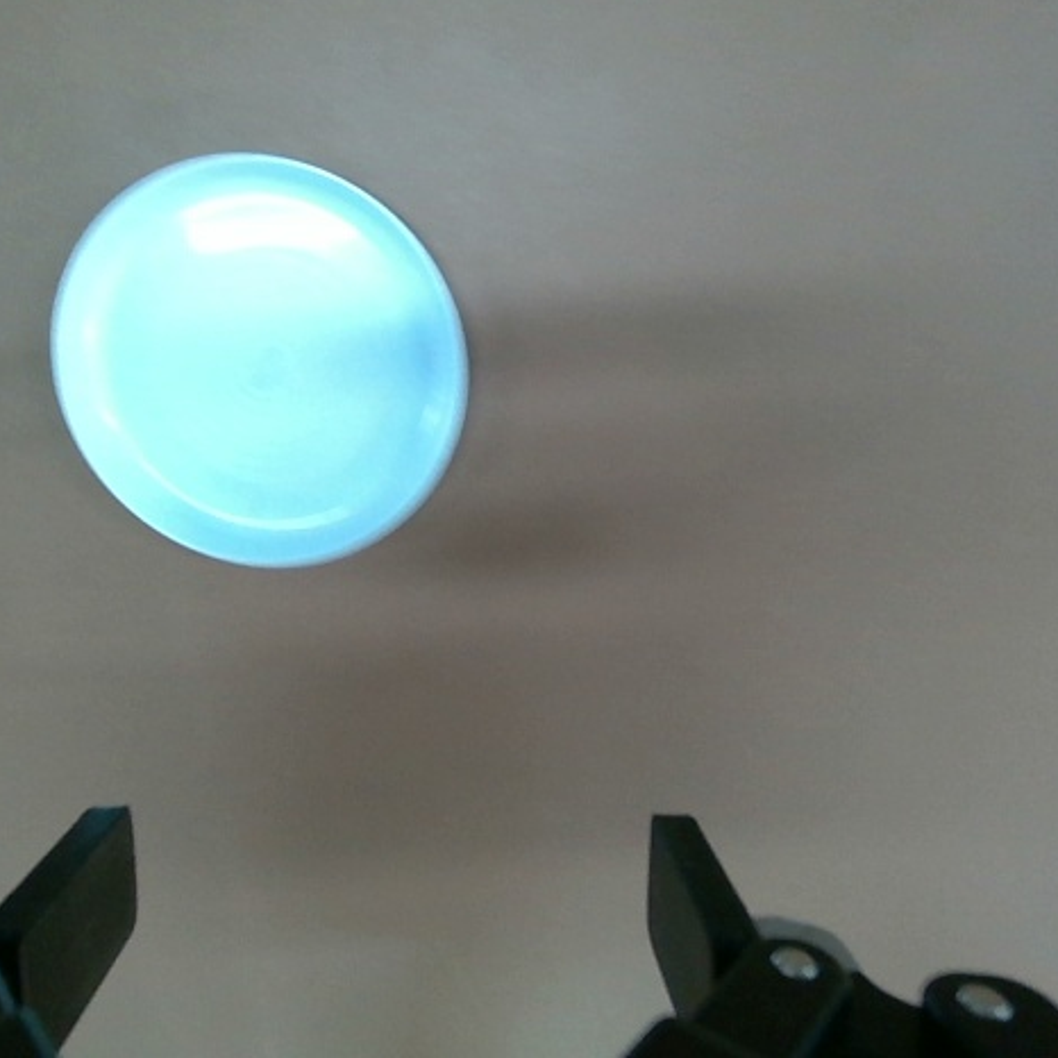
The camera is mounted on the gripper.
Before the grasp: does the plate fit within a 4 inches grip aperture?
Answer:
nope
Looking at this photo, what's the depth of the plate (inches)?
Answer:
16.1
